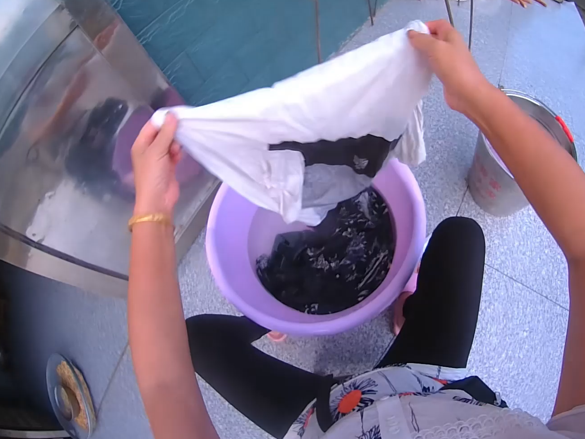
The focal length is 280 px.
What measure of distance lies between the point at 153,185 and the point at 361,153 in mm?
314

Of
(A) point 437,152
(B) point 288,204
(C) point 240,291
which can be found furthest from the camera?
(A) point 437,152

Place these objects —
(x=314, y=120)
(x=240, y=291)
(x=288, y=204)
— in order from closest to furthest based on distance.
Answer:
(x=314, y=120), (x=288, y=204), (x=240, y=291)

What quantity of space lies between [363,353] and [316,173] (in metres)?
0.53

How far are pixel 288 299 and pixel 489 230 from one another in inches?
25.35

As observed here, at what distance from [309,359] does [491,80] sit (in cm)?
134.5

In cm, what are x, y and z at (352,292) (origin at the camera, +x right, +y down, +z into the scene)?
(15.4, 19.4, 69.2)

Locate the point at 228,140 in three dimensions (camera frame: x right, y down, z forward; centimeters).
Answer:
(-8.6, -10.3, 34.8)

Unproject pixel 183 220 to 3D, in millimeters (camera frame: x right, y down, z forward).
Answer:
(-368, 8, 878)

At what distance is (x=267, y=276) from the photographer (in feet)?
2.65

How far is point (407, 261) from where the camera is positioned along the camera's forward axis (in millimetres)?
580

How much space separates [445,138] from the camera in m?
0.85

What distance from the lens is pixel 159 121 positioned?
290 millimetres

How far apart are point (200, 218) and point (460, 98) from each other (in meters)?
0.90

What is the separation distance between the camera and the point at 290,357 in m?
0.74

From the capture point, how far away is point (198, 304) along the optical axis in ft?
2.88

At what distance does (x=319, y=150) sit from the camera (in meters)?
0.42

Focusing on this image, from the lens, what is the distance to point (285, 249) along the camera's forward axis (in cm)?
81.7

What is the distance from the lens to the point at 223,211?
2.548ft

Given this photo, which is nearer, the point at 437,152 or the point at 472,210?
the point at 472,210

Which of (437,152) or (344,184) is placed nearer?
(344,184)

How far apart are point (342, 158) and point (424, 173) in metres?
0.53

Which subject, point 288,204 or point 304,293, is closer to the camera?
point 288,204
